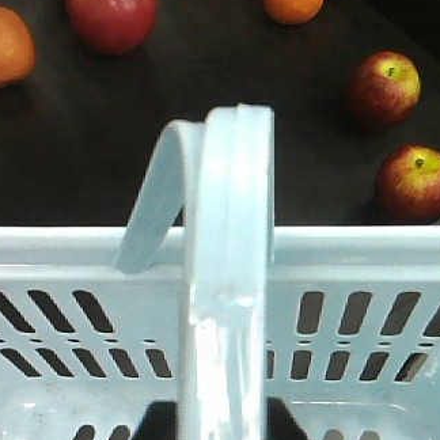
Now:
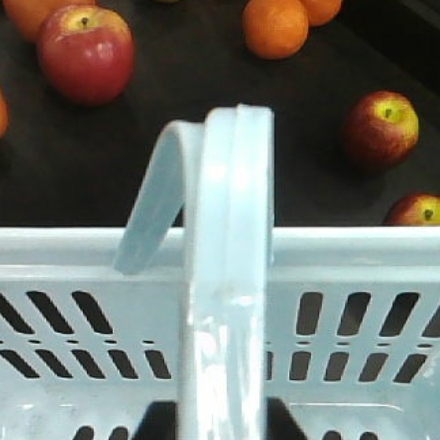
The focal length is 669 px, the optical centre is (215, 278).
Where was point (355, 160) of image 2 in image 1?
[358, 117]
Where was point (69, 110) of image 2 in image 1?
[93, 57]
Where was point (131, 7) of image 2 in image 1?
out of view
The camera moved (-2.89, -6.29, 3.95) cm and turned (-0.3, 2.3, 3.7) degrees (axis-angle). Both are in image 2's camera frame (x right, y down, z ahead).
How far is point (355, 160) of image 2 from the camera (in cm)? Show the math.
Same point in image 1: (358, 117)
Lens distortion: small
Without the rotation = (358, 117) rotated by (0.3, -2.3, -3.7) degrees = (320, 107)
Disparity in y = 107 - 160 = -53 px
Pixels from centre = 107 - 278 = -171 px
Depth = (focal length · move down - pixels from centre · move ahead) / disparity = (669 · (-6.29) - (-171) · 3.95) / (-53) = (-4208.01 - (-675.45)) / (-53) = -3532.56 / (-53) = 66.7 cm
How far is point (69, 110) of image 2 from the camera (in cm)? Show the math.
Same point in image 1: (93, 57)
Lens distortion: small
Without the rotation = (93, 57) rotated by (0.3, -2.3, -3.7) degrees = (50, 60)
Disparity in y = 60 - 110 = -50 px
Pixels from centre = 60 - 278 = -218 px
Depth = (focal length · move down - pixels from centre · move ahead) / disparity = (669 · (-6.29) - (-218) · 3.95) / (-50) = (-4208.01 - (-861.1)) / (-50) = -3346.91 / (-50) = 66.9 cm
